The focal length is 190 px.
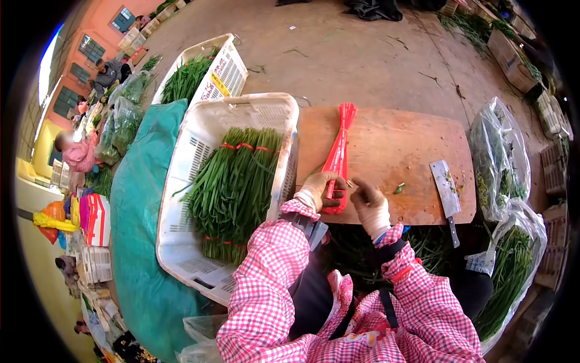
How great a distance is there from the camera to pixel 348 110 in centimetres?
52.0

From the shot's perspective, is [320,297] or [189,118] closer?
[320,297]

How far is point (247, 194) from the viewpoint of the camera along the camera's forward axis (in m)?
0.65

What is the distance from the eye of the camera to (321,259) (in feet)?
2.38

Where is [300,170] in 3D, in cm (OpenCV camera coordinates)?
(0.5, -3.6, 54.0)

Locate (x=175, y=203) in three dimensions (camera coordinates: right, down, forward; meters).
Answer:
(-0.471, 0.077, 0.594)

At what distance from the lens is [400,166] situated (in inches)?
18.99

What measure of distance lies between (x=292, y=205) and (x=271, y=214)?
0.425 feet

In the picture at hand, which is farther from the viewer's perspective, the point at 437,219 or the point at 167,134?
the point at 167,134

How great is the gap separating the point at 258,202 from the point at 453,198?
0.65 metres

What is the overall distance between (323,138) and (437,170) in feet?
1.24

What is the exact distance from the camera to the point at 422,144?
47.9 cm

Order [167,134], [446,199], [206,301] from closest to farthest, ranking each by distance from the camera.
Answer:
[446,199], [206,301], [167,134]

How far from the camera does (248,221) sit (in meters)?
0.62

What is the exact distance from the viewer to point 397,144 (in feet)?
1.63

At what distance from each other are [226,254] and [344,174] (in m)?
0.60

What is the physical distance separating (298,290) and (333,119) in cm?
48.5

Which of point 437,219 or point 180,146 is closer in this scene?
point 437,219

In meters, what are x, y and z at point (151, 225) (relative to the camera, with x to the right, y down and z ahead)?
(-0.551, 0.158, 0.522)

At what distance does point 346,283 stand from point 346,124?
48.8 cm

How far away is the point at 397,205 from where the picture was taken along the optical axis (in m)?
0.47

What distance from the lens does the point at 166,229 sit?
558mm

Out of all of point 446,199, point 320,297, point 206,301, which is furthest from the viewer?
point 206,301
